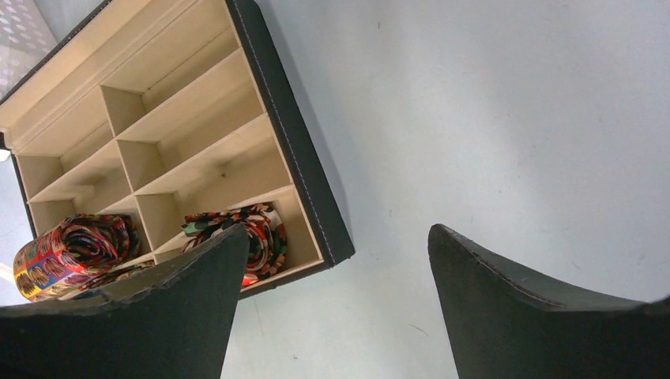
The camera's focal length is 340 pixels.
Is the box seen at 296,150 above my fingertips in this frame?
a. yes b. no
a. yes
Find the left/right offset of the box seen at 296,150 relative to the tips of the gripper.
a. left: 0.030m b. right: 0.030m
a. left: 0.030m
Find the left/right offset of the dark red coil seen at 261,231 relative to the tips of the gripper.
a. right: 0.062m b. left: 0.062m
b. left: 0.062m
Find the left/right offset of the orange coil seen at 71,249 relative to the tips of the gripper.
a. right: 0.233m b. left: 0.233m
b. left: 0.233m
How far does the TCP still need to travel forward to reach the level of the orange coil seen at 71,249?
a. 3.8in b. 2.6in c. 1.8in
b. 2.6in
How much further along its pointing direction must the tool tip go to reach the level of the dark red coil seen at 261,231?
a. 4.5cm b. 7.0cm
b. 7.0cm
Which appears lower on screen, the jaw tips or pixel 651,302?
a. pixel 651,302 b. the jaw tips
a. pixel 651,302
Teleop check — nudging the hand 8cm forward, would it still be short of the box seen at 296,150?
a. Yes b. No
a. Yes
